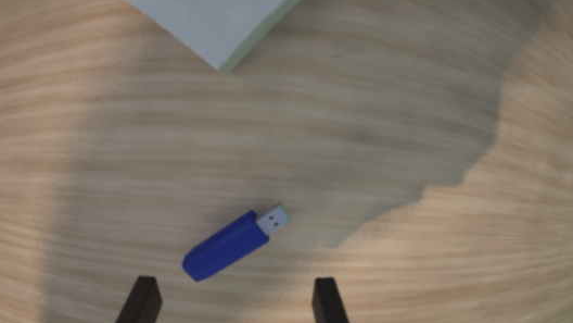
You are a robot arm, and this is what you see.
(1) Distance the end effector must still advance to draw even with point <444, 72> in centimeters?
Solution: 2.9
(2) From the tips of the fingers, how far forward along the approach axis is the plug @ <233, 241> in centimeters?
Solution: 1.4
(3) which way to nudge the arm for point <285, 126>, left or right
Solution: right
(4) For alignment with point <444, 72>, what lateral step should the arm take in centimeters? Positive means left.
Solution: -9.1
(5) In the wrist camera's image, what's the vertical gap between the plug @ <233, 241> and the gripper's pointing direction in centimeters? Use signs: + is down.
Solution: -1.4
